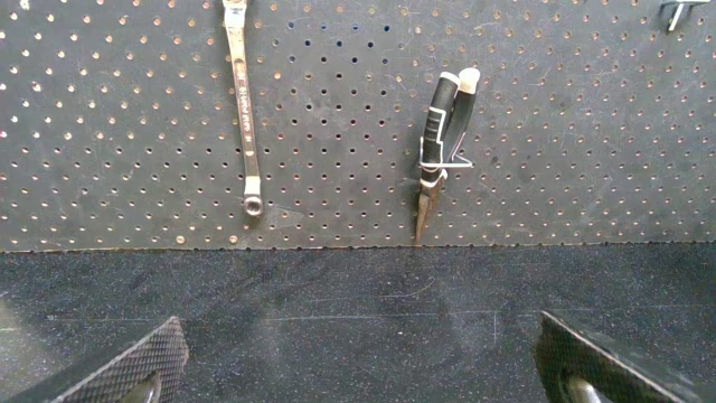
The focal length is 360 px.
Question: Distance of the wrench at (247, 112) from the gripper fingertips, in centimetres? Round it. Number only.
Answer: 25

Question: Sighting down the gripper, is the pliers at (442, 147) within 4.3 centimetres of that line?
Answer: No

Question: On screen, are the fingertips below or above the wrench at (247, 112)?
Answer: Below

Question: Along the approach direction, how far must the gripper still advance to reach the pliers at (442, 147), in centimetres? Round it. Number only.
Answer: 24

